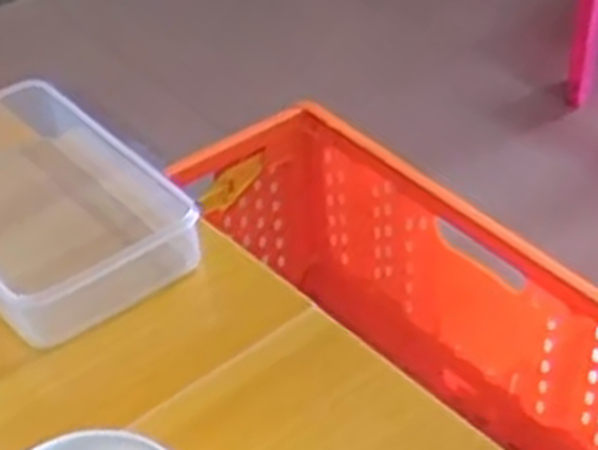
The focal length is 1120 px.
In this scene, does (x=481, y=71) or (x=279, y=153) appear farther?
(x=481, y=71)

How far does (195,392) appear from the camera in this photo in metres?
0.68

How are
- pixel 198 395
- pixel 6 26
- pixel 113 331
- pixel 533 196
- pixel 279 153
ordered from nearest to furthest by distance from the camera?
pixel 198 395, pixel 113 331, pixel 279 153, pixel 533 196, pixel 6 26

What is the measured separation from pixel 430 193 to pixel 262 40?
0.91 meters

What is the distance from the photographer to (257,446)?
0.67 metres

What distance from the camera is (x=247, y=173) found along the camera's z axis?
123.6 centimetres

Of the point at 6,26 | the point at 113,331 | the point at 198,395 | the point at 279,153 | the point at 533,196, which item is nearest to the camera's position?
the point at 198,395

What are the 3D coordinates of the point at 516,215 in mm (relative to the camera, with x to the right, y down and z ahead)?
(325, -15, 1677)

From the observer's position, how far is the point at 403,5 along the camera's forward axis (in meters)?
1.95

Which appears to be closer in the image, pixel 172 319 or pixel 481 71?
pixel 172 319

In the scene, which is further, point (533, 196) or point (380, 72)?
point (380, 72)

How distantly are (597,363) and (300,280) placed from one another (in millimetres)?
439

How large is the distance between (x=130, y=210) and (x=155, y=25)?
1152mm

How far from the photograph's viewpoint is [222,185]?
4.051 ft

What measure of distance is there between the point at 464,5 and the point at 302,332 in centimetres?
134.3

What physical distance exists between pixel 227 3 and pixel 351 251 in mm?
779

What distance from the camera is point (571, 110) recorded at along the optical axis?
1.57 m

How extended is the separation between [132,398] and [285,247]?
0.59 meters

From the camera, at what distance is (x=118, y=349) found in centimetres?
75.4

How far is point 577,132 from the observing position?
58.94 inches

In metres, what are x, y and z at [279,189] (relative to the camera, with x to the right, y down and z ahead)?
(-0.022, -0.041, 1.290)

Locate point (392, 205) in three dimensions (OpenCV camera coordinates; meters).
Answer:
(0.099, -0.020, 1.190)

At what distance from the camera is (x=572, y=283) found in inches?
39.64
